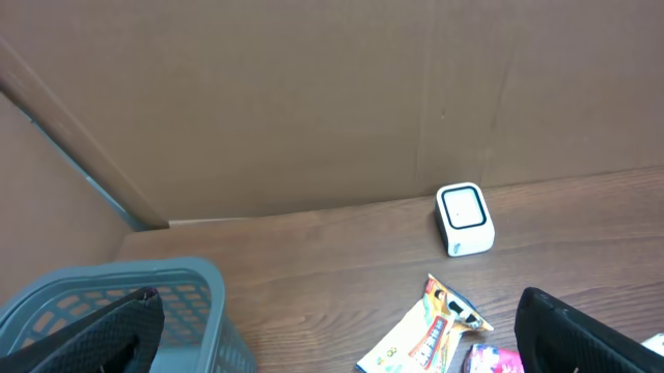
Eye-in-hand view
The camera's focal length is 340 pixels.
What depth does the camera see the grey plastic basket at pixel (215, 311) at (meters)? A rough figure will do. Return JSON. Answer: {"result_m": 0.38}
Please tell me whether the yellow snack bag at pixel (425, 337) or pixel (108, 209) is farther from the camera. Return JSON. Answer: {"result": "pixel (108, 209)"}
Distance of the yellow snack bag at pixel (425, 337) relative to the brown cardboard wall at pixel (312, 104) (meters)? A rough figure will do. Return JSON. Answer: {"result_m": 0.45}
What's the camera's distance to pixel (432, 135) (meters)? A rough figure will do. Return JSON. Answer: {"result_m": 0.66}
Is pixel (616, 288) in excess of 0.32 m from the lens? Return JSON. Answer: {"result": true}
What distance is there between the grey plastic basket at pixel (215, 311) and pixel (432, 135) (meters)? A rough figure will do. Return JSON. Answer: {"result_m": 0.50}
